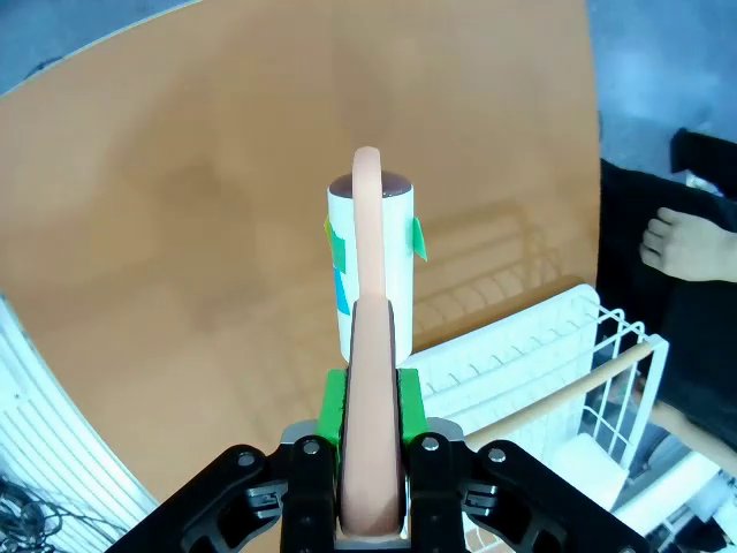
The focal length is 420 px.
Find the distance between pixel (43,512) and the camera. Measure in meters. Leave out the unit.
0.458
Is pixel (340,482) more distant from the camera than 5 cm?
Yes.
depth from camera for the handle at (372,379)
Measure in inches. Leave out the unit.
5.0
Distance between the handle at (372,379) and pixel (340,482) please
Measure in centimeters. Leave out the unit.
3.5
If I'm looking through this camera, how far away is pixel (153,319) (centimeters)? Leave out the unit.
32.1
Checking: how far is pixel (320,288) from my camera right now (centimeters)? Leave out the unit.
35.6
